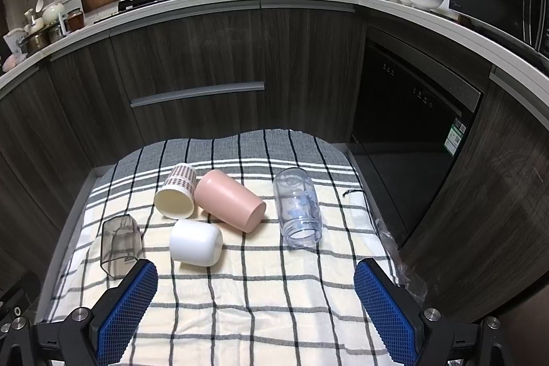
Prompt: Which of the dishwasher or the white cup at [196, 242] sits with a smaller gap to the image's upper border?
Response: The dishwasher

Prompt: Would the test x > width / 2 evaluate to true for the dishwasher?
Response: Yes

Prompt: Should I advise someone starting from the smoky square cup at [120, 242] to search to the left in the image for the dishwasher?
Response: No

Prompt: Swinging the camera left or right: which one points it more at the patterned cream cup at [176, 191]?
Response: Left

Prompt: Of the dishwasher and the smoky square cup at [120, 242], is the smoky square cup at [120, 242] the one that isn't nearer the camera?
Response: No

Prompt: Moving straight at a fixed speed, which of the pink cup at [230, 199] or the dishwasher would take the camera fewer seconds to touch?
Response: The pink cup

